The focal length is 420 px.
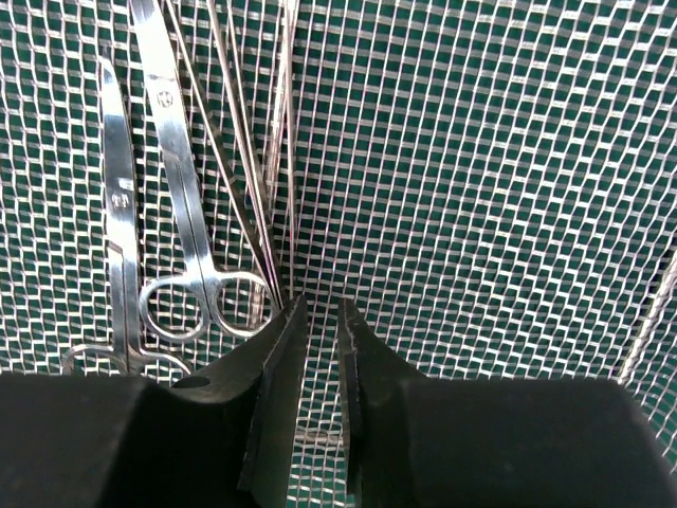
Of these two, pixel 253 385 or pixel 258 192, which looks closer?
pixel 253 385

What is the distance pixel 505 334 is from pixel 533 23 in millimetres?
111

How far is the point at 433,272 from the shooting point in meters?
0.157

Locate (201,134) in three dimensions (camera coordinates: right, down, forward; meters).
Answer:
(-0.046, -0.042, 0.138)

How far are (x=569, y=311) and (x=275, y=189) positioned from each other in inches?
4.88

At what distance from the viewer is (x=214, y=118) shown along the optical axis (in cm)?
13.6

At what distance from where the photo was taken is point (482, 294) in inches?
6.30

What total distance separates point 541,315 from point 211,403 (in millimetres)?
143

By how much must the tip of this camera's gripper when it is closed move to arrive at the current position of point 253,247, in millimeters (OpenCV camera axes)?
(-25, -21, 1)

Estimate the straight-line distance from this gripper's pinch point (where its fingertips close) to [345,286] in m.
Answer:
0.014

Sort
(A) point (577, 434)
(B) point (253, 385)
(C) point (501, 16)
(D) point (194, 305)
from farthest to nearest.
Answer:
(D) point (194, 305)
(C) point (501, 16)
(B) point (253, 385)
(A) point (577, 434)

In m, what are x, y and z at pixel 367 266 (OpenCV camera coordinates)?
(0.011, 0.002, 0.156)

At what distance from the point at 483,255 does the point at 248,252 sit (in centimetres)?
8.8

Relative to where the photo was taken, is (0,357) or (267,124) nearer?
(267,124)

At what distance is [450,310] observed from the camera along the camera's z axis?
0.162 m

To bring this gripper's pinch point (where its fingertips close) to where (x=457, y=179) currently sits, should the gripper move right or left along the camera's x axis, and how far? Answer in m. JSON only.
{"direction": "right", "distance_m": 0.048}

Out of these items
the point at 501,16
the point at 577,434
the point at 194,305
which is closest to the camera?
the point at 577,434

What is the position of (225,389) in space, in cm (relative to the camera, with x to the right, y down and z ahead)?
(-2.0, 2.3, 7.3)

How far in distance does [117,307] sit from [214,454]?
0.120 metres

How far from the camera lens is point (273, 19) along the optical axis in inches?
4.99

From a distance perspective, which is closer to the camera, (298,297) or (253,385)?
(253,385)

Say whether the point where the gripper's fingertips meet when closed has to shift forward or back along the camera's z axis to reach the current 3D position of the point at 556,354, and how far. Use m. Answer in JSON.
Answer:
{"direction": "forward", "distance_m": 0.020}

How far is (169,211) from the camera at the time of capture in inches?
5.81

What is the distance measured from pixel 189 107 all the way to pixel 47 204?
0.065 metres

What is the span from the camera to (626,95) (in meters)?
0.135

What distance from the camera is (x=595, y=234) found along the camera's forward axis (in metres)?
0.151

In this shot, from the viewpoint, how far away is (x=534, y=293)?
161mm
